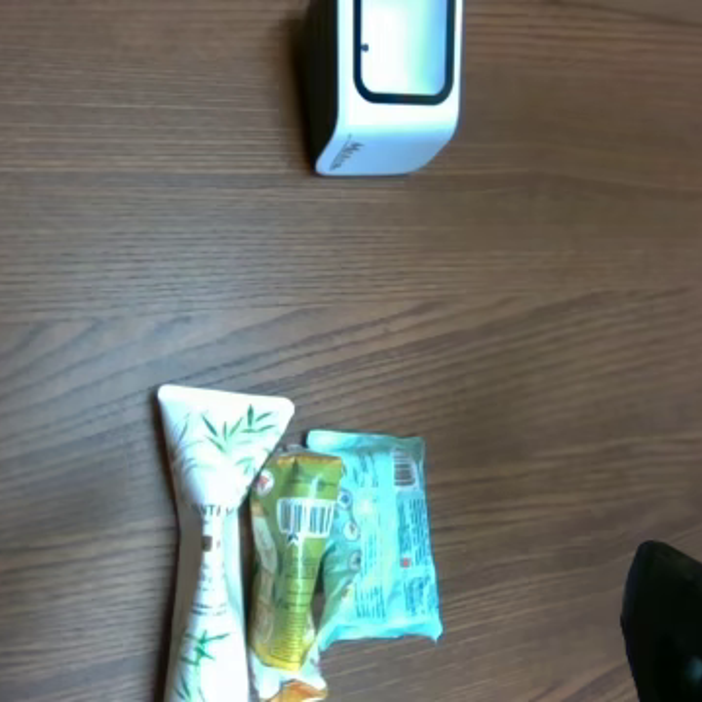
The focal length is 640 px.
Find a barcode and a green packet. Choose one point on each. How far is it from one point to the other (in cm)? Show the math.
Barcode: at (307, 515), depth ≈ 34.3 cm
Green packet: at (381, 584), depth ≈ 37.1 cm
Offset in the image plane ≈ 6.5 cm
Depth offset = 37.1 − 34.3 = 2.8 cm
Straight-line distance = √(offset in the image plane² + depth offset²) = √(6.5² + 2.8²) = 7.1 cm
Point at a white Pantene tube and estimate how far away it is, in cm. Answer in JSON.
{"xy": [225, 428], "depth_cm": 36.5}
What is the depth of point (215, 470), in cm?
35.2
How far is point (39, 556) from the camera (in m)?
0.347
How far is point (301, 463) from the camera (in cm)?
35.7
